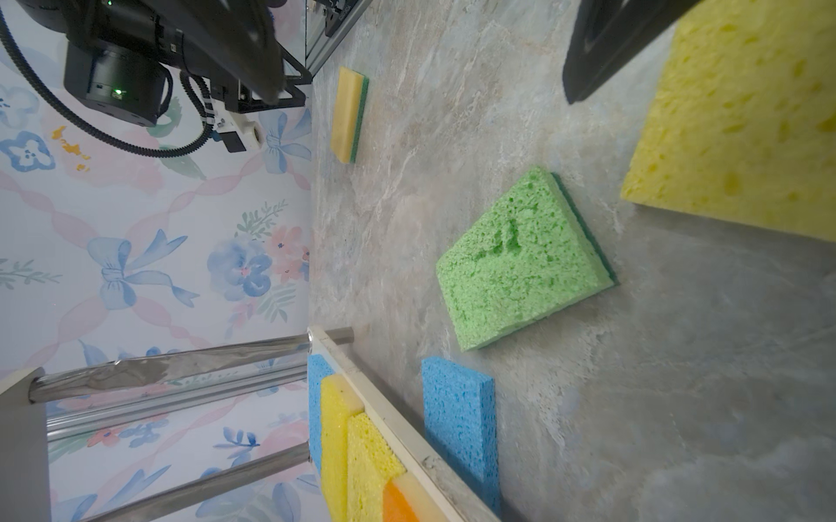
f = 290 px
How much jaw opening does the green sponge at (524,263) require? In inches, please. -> about 2.8 in
